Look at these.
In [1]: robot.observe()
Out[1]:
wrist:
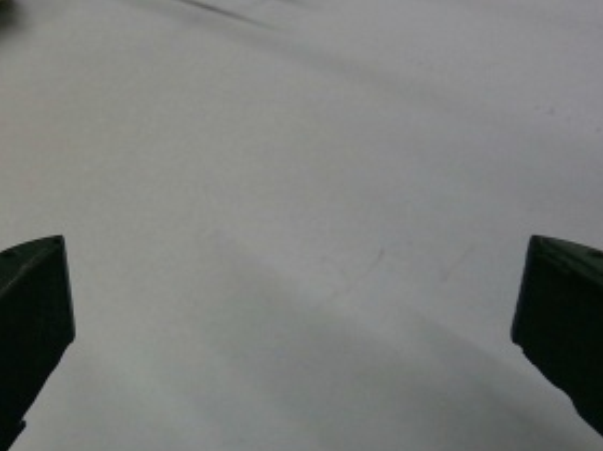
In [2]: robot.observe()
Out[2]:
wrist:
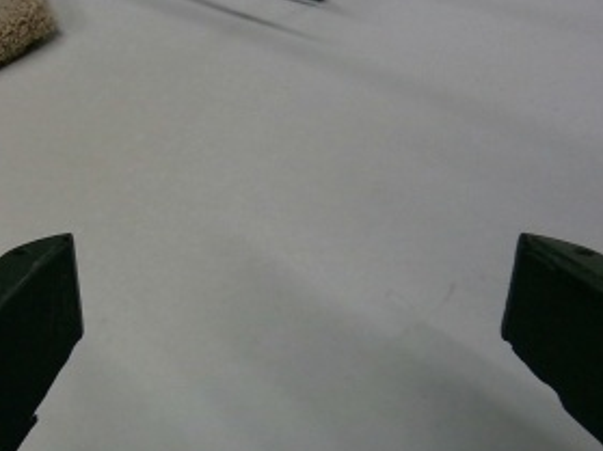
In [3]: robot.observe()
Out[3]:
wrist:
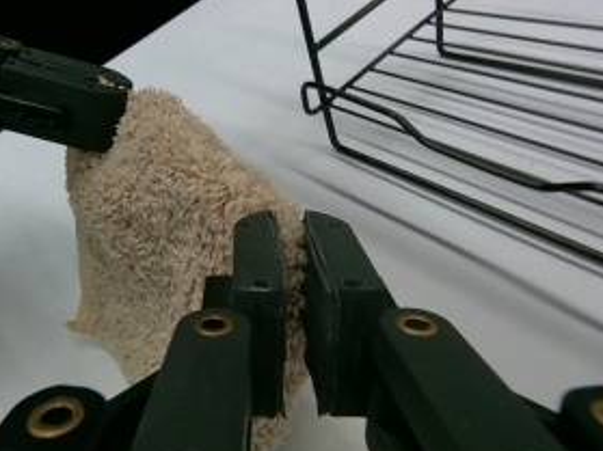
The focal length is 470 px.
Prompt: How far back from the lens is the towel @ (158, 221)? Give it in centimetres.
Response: 14.4 cm

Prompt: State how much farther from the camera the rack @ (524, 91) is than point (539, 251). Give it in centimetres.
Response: 6.8 cm

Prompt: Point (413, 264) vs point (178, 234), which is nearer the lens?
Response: point (178, 234)

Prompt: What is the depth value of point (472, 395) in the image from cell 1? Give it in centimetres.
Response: 12.1 cm

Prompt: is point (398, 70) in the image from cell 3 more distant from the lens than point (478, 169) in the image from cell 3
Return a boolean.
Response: true

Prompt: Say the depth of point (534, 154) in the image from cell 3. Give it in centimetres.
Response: 24.6 cm

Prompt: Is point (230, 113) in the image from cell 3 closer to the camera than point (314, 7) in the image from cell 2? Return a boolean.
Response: false

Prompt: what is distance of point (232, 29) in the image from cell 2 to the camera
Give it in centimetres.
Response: 23.4 cm

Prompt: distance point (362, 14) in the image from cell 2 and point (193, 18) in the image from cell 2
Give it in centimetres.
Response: 8.9 cm

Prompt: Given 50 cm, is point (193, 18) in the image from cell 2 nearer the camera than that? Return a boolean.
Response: true

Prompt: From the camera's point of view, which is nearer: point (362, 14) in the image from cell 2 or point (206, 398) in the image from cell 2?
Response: point (206, 398) in the image from cell 2

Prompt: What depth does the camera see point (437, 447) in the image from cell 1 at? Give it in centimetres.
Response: 11.5 cm

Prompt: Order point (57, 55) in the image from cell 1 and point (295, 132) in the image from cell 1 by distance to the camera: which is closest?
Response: point (295, 132) in the image from cell 1

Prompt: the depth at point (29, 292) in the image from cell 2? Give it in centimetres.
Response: 7.0 cm

